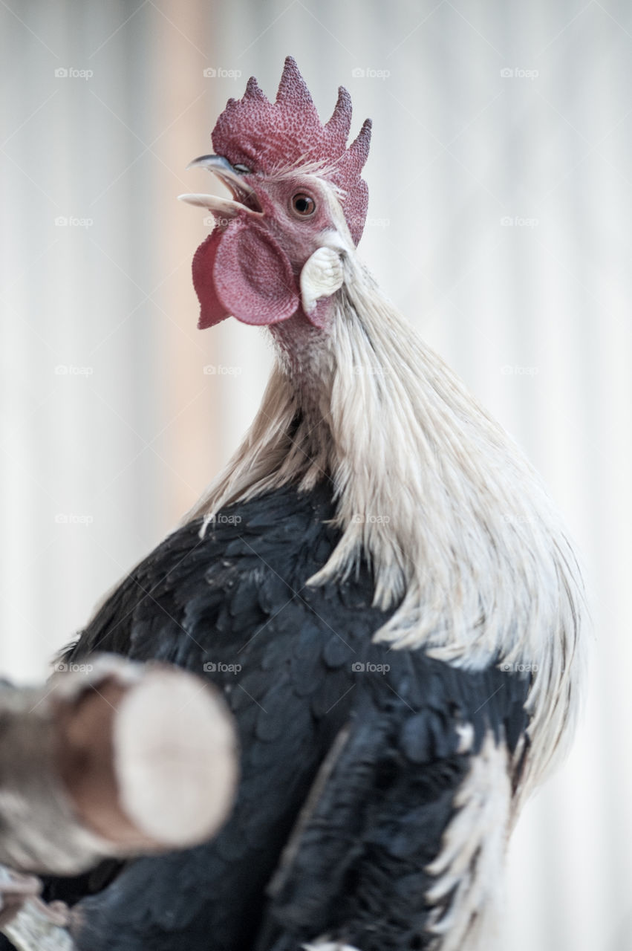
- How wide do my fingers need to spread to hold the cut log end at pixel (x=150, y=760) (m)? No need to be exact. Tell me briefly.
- Roughly 0.06 m.
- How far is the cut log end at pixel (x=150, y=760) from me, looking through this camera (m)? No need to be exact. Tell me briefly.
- 0.41 m, roughly.
